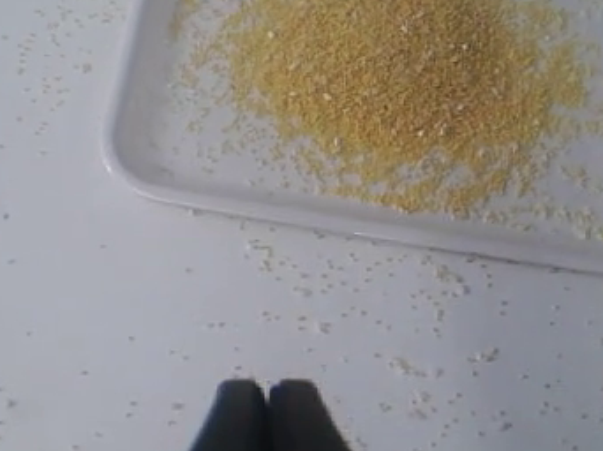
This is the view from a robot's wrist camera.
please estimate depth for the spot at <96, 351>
Looking through the camera, the spot at <96, 351> is about 35.6cm away.
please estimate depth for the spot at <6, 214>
Looking through the camera, the spot at <6, 214> is about 37.4cm away.
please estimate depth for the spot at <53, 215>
Looking through the camera, the spot at <53, 215> is about 37.6cm away.
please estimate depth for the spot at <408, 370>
Looking through the camera, the spot at <408, 370> is about 36.7cm away.
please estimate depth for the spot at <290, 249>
Looking through the camera, the spot at <290, 249> is about 38.1cm away.
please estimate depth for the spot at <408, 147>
Looking through the camera, the spot at <408, 147> is about 40.0cm away.
